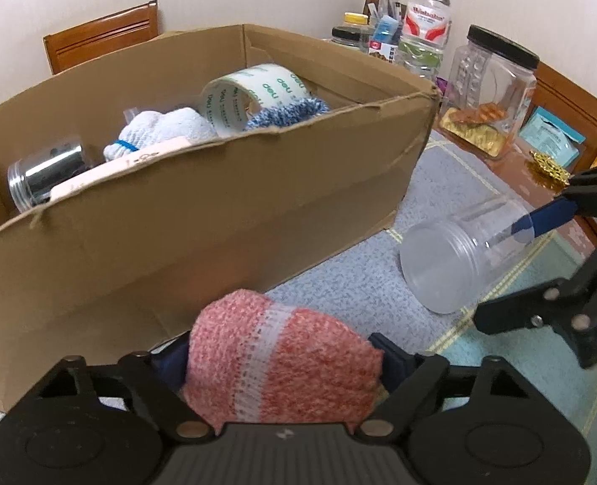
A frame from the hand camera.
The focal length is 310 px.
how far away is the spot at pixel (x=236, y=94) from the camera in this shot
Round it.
about 21 centimetres
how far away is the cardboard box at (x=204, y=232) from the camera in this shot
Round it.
about 11 centimetres
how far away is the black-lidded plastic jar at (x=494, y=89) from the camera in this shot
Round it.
about 27 centimetres
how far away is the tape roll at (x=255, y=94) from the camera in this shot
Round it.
about 19 centimetres
